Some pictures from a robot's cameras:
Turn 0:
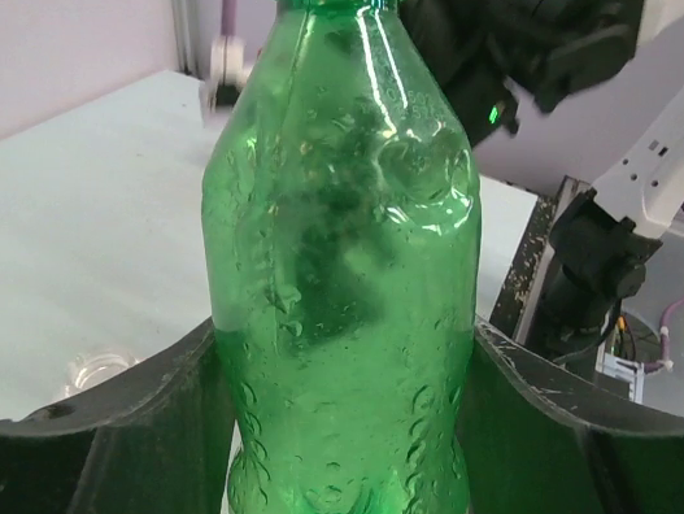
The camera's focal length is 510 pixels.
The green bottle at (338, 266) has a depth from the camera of 9 centimetres.
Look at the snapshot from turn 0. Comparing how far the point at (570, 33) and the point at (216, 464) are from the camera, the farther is the point at (570, 33).
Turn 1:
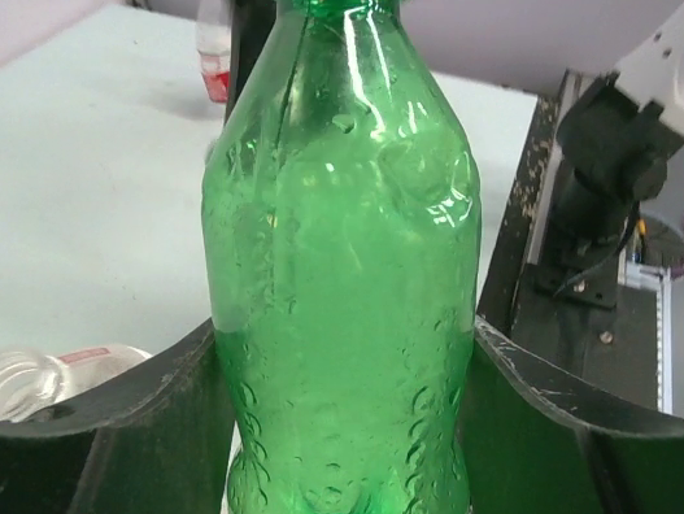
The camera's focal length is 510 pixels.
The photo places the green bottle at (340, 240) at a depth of 9 centimetres.
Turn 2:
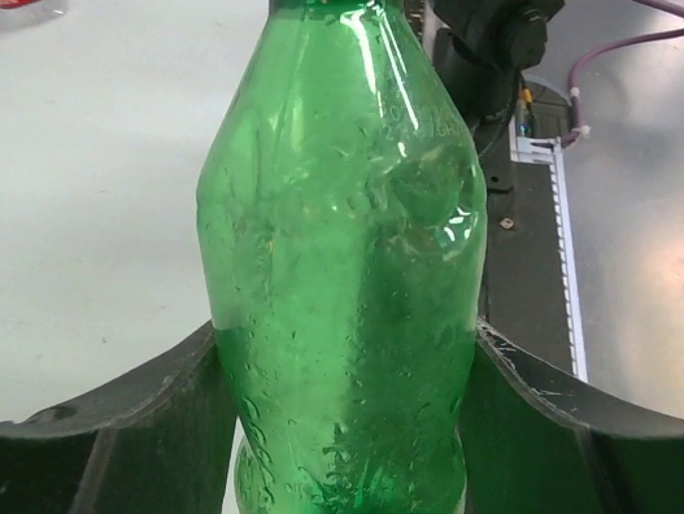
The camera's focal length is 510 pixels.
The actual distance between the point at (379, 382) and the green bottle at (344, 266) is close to 3 centimetres.
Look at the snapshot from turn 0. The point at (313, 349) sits 10 centimetres from the camera.
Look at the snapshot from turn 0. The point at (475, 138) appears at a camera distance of 29 centimetres.
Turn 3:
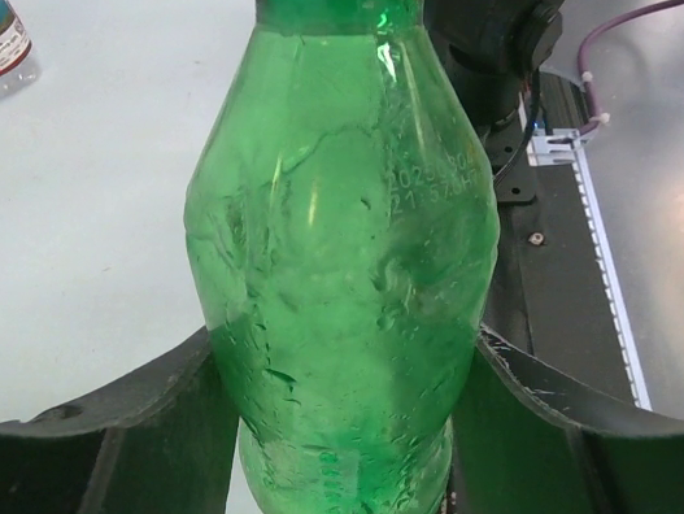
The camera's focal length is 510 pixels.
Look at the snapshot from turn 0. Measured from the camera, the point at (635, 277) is 46 centimetres away.
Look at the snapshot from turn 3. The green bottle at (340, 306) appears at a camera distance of 8 centimetres.
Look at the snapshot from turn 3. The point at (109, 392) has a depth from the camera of 9 centimetres.
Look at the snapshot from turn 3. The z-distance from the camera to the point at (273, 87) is 8 centimetres.
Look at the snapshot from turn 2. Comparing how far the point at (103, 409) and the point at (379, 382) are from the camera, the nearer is the point at (103, 409).
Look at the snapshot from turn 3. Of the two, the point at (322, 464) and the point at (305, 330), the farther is the point at (322, 464).
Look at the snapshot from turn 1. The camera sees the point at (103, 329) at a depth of 43 centimetres.
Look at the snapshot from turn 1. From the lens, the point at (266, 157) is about 10 centimetres away.
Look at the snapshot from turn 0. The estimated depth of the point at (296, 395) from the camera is 10 centimetres.
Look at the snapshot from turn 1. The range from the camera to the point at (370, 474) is 11 centimetres.
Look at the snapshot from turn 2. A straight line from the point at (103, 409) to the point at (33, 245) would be 35 centimetres long.
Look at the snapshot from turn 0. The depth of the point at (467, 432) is 12 centimetres.
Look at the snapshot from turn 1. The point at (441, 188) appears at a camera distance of 10 centimetres.
